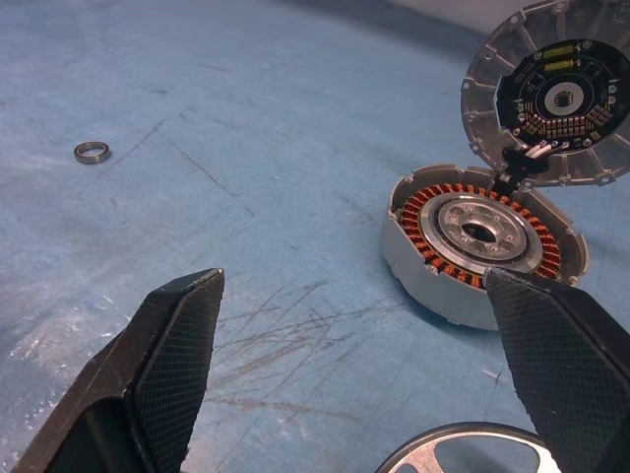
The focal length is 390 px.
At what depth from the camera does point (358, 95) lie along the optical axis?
1.136 ft

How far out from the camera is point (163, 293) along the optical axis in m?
0.080

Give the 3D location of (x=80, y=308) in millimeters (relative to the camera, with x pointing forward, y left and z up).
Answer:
(173, 104, -33)

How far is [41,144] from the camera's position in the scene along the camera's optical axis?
0.827 ft

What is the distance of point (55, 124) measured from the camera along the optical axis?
0.270m

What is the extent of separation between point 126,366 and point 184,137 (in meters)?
0.238

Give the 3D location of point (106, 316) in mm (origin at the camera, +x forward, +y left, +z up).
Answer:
(172, 91, -36)

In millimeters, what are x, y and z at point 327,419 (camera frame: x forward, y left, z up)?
(152, -7, -72)

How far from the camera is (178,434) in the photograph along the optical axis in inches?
2.89

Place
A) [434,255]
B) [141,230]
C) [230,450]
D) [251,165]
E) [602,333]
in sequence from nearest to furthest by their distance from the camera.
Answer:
[602,333]
[230,450]
[434,255]
[141,230]
[251,165]

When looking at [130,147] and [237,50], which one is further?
[237,50]

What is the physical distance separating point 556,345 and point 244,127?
0.258 metres

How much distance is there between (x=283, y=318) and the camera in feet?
0.593

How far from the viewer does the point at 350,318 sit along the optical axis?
0.185 meters

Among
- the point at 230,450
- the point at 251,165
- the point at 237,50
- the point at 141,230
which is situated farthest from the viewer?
the point at 237,50

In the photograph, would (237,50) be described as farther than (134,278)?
Yes

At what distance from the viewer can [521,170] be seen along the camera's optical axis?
0.209 m

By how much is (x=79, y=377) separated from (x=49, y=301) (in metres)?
0.139

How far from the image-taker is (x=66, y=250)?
19.5cm

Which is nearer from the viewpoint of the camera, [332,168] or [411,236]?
[411,236]

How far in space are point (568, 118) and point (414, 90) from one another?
0.638 ft

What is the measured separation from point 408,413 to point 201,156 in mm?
198

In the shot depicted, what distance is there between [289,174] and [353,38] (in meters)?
0.276
